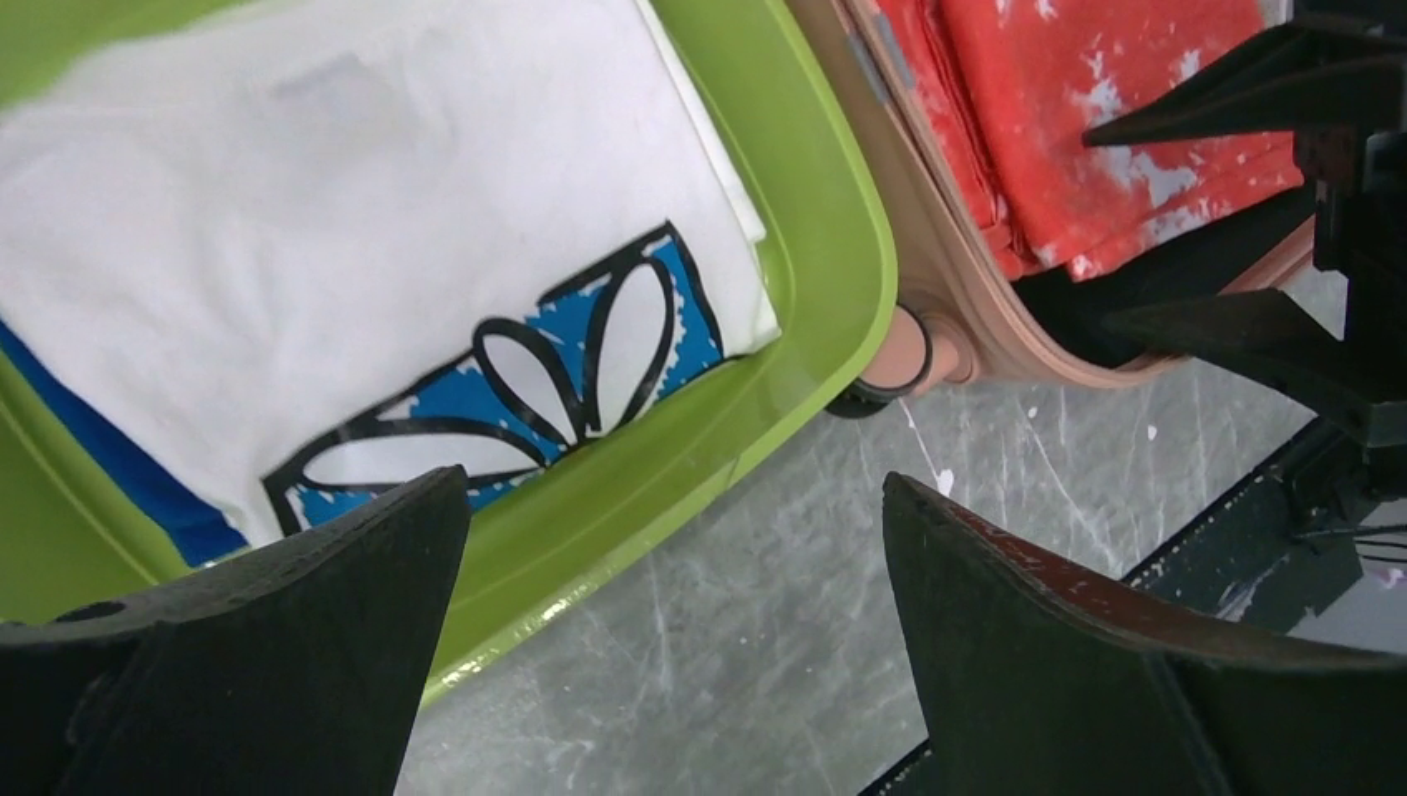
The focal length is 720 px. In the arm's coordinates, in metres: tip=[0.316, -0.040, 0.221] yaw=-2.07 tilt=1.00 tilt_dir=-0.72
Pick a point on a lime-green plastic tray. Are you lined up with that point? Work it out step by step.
Lime-green plastic tray: pixel (583, 521)
Where the gripper would land, going straight down: (554, 467)
Gap right in the picture ≈ 0.013 m
Gap up in the picture ≈ -0.025 m
Picture right, in the arm's axes = (cos(yaw), sin(yaw)) = (cos(-2.07), sin(-2.07)) = (-0.479, -0.878)
Picture up, in the arm's axes = (-sin(yaw), cos(yaw)) = (0.878, -0.479)
Move = gap right × picture right + gap up × picture up = 0.013 × (-0.479, -0.878) + (-0.025) × (0.878, -0.479) = (-0.028, 0.001) m
New position = tip + move = (0.316, -0.040) + (-0.028, 0.001) = (0.288, -0.039) m
Length of the move = √((-0.028)² + 0.001²) = 0.028 m
Lined up (within 0.02 m)? 0.028 ≥ 0.02, so no
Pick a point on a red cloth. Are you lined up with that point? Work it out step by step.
Red cloth: pixel (1032, 67)
Where the gripper would land, going straight down: (554, 467)
Gap right in the picture ≈ 0.218 m
Gap up in the picture ≈ 0.198 m
Picture right, in the arm's axes = (cos(yaw), sin(yaw)) = (cos(-2.07), sin(-2.07)) = (-0.479, -0.878)
Picture up, in the arm's axes = (-sin(yaw), cos(yaw)) = (0.878, -0.479)
Move = gap right × picture right + gap up × picture up = 0.218 × (-0.479, -0.878) + 0.198 × (0.878, -0.479) = (0.069, -0.286) m
New position = tip + move = (0.316, -0.040) + (0.069, -0.286) = (0.385, -0.326) m
Length of the move = √(0.069² + (-0.286)²) = 0.294 m
Lined up (within 0.02 m)? 0.294 ≥ 0.02, so no
